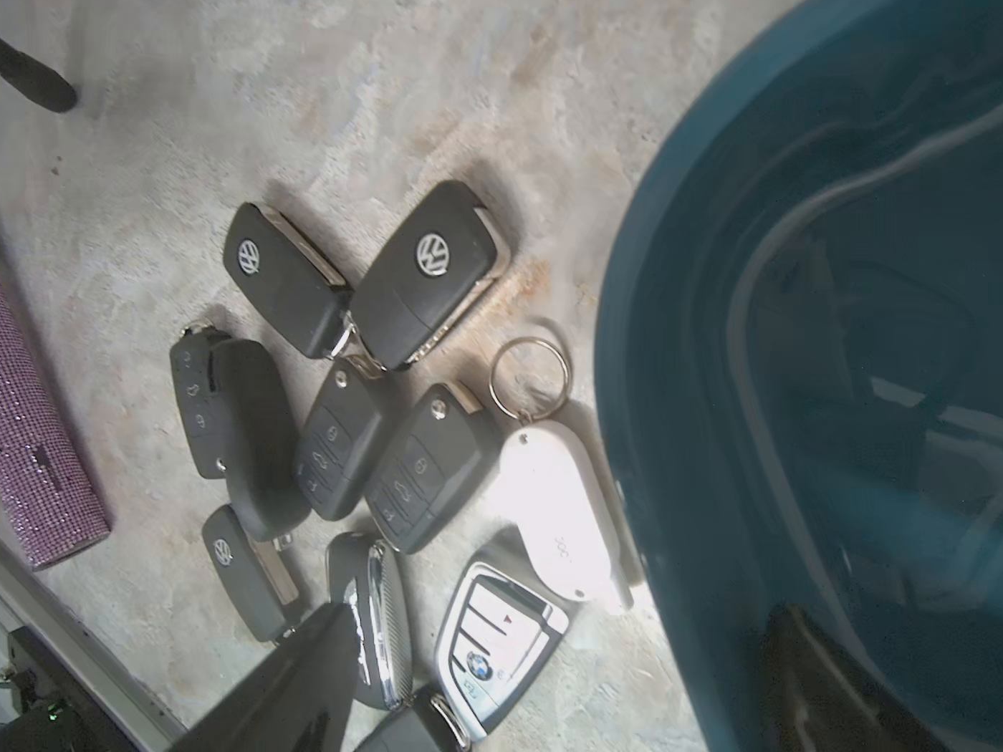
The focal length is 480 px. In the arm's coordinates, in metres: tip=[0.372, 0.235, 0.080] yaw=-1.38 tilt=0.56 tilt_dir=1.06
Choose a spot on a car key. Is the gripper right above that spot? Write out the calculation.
Car key: pixel (443, 449)
Spot straight below the gripper: (650, 488)
Offset right in the picture ≈ -0.068 m
Offset up in the picture ≈ 0.007 m
Picture right, in the arm's axes = (cos(yaw), sin(yaw)) = (cos(-1.38), sin(-1.38)) = (0.190, -0.982)
Picture up, in the arm's axes = (-sin(yaw), cos(yaw)) = (0.982, 0.190)
Move = offset right × picture right + offset up × picture up = -0.068 × (0.190, -0.982) + 0.007 × (0.982, 0.190) = (-0.006, 0.068) m
Target = tip + move = (0.372, 0.235) + (-0.006, 0.068) = (0.366, 0.303) m
Distance to move = √((-0.006)² + 0.068²) = 0.068 m
Lined up (within 0.02 m)? 0.068 ≥ 0.02, so no
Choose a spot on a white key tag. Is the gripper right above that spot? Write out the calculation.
White key tag: pixel (563, 517)
Spot straight below the gripper: (650, 488)
Offset right in the picture ≈ -0.025 m
Offset up in the picture ≈ -0.009 m
Picture right, in the arm's axes = (cos(yaw), sin(yaw)) = (cos(-1.38), sin(-1.38)) = (0.190, -0.982)
Picture up, in the arm's axes = (-sin(yaw), cos(yaw)) = (0.982, 0.190)
Move = offset right × picture right + offset up × picture up = -0.025 × (0.190, -0.982) + (-0.009) × (0.982, 0.190) = (-0.014, 0.023) m
Target = tip + move = (0.372, 0.235) + (-0.014, 0.023) = (0.358, 0.258) m
Distance to move = √((-0.014)² + 0.023²) = 0.027 m
Lined up (within 0.02 m)? 0.027 ≥ 0.02, so no
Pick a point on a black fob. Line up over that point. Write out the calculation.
Black fob: pixel (443, 255)
Spot straight below the gripper: (650, 488)
Offset right in the picture ≈ -0.062 m
Offset up in the picture ≈ 0.069 m
Picture right, in the arm's axes = (cos(yaw), sin(yaw)) = (cos(-1.38), sin(-1.38)) = (0.190, -0.982)
Picture up, in the arm's axes = (-sin(yaw), cos(yaw)) = (0.982, 0.190)
Move = offset right × picture right + offset up × picture up = -0.062 × (0.190, -0.982) + 0.069 × (0.982, 0.190) = (0.056, 0.074) m
Target = tip + move = (0.372, 0.235) + (0.056, 0.074) = (0.428, 0.309) m
Distance to move = √(0.056² + 0.074²) = 0.093 m
Lined up before moving (within 0.02 m)? 0.093 ≥ 0.02, so no
